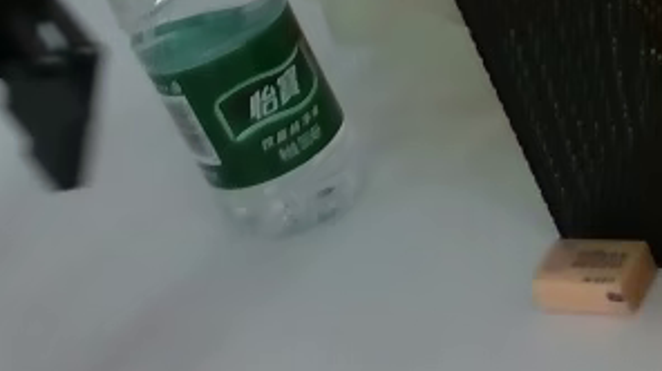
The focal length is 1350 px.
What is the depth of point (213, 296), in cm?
50.5
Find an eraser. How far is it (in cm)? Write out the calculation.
Pixel: (593, 276)
Opposite edges: (535, 274), (652, 280)
Size in the image = √((652 − 535)² + (280 − 274)²) = 117 px
True size ≈ 3.5 cm
Depth = focal length × true size / size in the image = 1350 × 3.5 / 117 = 40.4 cm
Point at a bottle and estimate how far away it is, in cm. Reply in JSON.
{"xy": [222, 63], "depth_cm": 48.5}
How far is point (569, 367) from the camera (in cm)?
39.1
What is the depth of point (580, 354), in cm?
39.4
